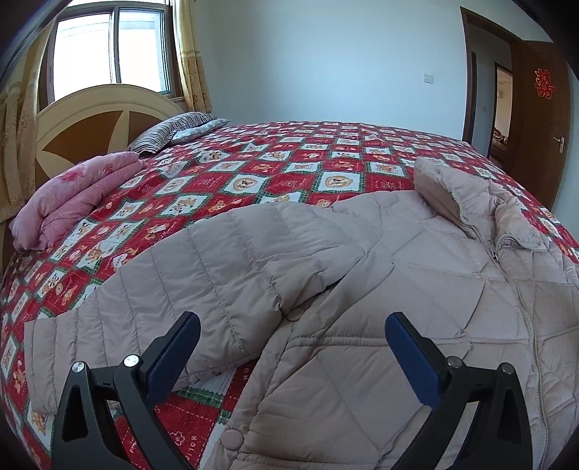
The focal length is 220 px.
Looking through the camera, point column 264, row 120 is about 1961 millimeters away.
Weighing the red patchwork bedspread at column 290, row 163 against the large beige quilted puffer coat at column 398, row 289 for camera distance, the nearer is the large beige quilted puffer coat.
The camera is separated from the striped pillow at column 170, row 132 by 972 millimeters.
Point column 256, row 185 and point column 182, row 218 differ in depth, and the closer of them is point column 182, row 218.
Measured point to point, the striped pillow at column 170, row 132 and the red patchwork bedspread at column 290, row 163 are 908 millimeters apart.
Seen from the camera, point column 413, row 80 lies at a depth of 1360 millimeters.
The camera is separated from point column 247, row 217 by 228 millimeters.
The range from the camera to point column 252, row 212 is 232 millimeters.
